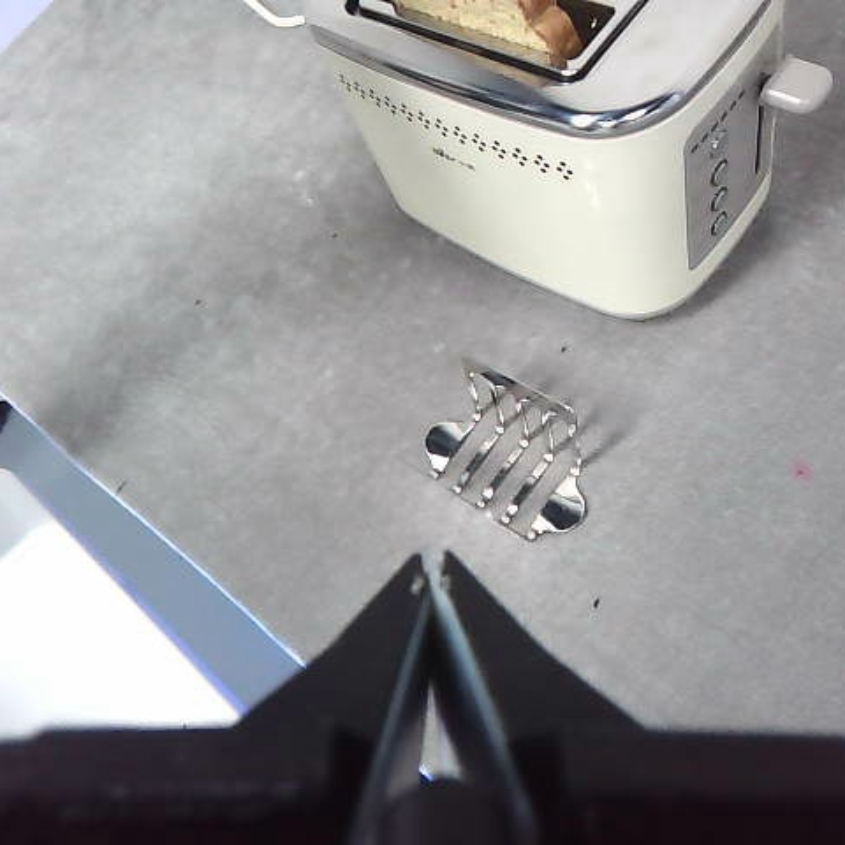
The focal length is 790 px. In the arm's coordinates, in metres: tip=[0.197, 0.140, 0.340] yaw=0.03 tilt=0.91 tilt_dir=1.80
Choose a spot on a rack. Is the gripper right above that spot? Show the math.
Rack: pixel (511, 462)
Where the gripper would land: (589, 795)
Gap right in the picture ≈ -0.030 m
Gap up in the picture ≈ 0.185 m
Picture right, in the arm's axes = (cos(yaw), sin(yaw)) = (cos(0.03), sin(0.03)) = (1.000, 0.030)
Picture up, in the arm's axes = (-sin(yaw), cos(yaw)) = (-0.030, 1.000)
Move = gap right * picture right + gap up * picture up = -0.030 * (1.000, 0.030) + 0.185 * (-0.030, 1.000) = (-0.036, 0.184) m
Target = tip + move = (0.197, 0.140) + (-0.036, 0.184) = (0.161, 0.324) m
Distance to move = sqrt((-0.036)^2 + 0.184^2) = 0.187 m
Lined up (within 0.02 m)? 0.187 >= 0.02, so no
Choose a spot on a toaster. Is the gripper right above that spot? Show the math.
Toaster: pixel (560, 124)
Where the gripper would land: (589, 795)
Gap right in the picture ≈ 0.023 m (measured in the arm's xy plane; from this camera angle, the point appears left of the landing spot)
Gap up in the picture ≈ 0.262 m
Picture right, in the arm's axes = (cos(yaw), sin(yaw)) = (cos(0.03), sin(0.03)) = (1.000, 0.030)
Picture up, in the arm's axes = (-sin(yaw), cos(yaw)) = (-0.030, 1.000)
Move = gap right * picture right + gap up * picture up = 0.023 * (1.000, 0.030) + 0.262 * (-0.030, 1.000) = (0.015, 0.263) m
Target = tip + move = (0.197, 0.140) + (0.015, 0.263) = (0.212, 0.403) m
Distance to move = sqrt(0.015^2 + 0.263^2) = 0.263 m
Lined up (within 0.02 m)? 0.263 >= 0.02, so no
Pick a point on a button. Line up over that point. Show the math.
Button: pixel (719, 173)
Where the gripper would land: (589, 795)
Gap right in the picture ≈ 0.098 m
Gap up in the picture ≈ 0.278 m
Picture right, in the arm's axes = (cos(yaw), sin(yaw)) = (cos(0.03), sin(0.03)) = (1.000, 0.030)
Picture up, in the arm's axes = (-sin(yaw), cos(yaw)) = (-0.030, 1.000)
Move = gap right * picture right + gap up * picture up = 0.098 * (1.000, 0.030) + 0.278 * (-0.030, 1.000) = (0.090, 0.281) m
Target = tip + move = (0.197, 0.140) + (0.090, 0.281) = (0.287, 0.421) m
Distance to move = sqrt(0.090^2 + 0.281^2) = 0.295 m
Lined up before the move (within 0.02 m)? 0.295 >= 0.02, so no
